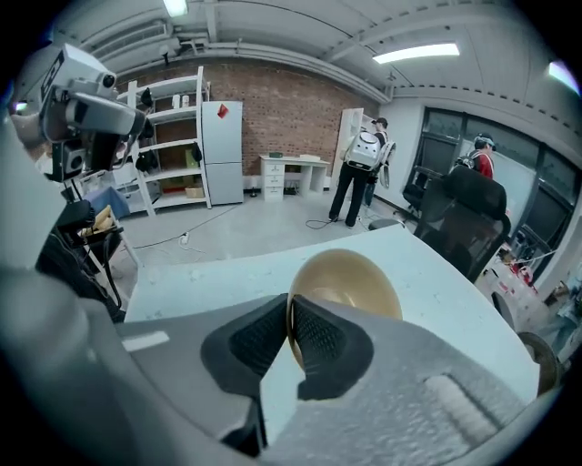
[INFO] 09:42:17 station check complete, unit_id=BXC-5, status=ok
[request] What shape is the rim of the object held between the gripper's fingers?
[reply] The rim is round.
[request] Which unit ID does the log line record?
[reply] BXC-5
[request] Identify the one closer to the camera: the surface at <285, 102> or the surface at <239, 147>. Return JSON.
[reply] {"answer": "surface at <239, 147>"}
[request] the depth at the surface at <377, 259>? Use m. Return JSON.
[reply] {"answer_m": 0.27}
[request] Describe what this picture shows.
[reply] A wide-angle view from a gripper shows its dark fingers holding a tan bowl over a pale table, with people, shelves and a brick wall in the room behind.
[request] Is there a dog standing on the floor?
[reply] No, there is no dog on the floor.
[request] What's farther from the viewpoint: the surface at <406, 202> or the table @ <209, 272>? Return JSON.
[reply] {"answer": "surface at <406, 202>"}
